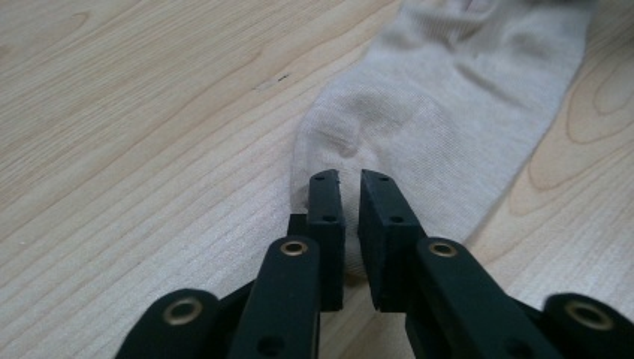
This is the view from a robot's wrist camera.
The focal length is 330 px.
Q: depth from camera for the spot at column 169, row 32
(Unit: cm) Just the number.
A: 16.8
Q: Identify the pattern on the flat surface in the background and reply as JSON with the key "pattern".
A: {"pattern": "wood grain"}
Q: Tell me the distance from the viewpoint to the spot at pixel column 450, row 126. (Unit: cm) Just the number.
A: 11.7
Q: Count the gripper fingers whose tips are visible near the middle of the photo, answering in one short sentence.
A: There are two gripper fingers.
Q: Tell me how far into the scene the spot at column 171, row 48 sits, measured from the camera. (Unit: cm) Just the number.
A: 16.2
Q: Any idea how far the spot at column 171, row 48 is from the spot at pixel column 450, row 126, in cm? Just the number.
A: 13.8
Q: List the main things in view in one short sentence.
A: A pale sock-like piece of fabric, a tabletop and a black gripper are in view.
